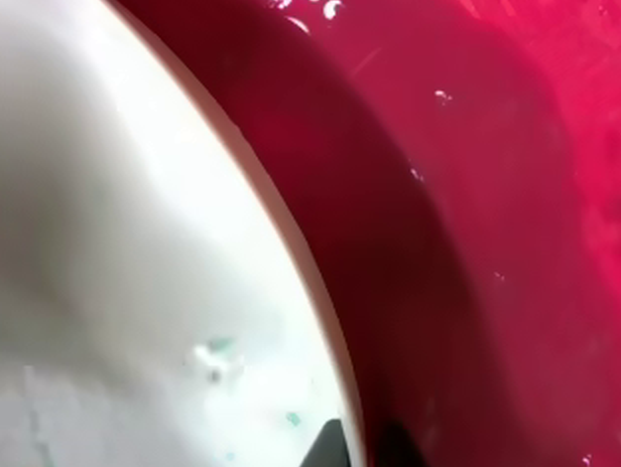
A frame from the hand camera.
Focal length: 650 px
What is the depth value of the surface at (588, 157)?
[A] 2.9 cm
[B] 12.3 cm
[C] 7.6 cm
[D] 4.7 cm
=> [C] 7.6 cm
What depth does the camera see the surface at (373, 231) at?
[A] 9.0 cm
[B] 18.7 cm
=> [A] 9.0 cm
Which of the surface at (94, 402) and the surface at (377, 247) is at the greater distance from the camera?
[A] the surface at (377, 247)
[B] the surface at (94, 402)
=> [B] the surface at (94, 402)
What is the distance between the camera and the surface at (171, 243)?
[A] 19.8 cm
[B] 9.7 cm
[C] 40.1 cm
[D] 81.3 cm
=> [B] 9.7 cm
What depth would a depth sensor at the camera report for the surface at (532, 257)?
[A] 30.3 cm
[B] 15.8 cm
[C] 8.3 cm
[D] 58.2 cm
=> [C] 8.3 cm
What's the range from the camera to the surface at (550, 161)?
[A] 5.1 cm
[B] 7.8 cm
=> [B] 7.8 cm
